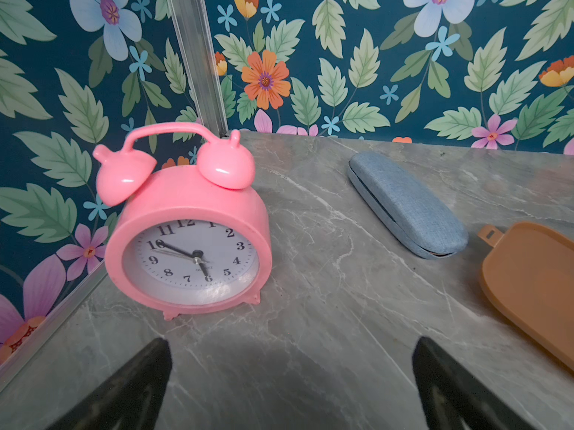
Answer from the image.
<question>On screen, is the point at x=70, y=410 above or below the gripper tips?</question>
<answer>below</answer>
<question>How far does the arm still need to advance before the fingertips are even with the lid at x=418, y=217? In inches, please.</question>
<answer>5.7</answer>
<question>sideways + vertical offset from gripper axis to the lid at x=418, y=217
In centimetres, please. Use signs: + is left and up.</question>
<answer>(-11.6, -2.6)</answer>
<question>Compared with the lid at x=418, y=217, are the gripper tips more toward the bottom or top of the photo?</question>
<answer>bottom</answer>
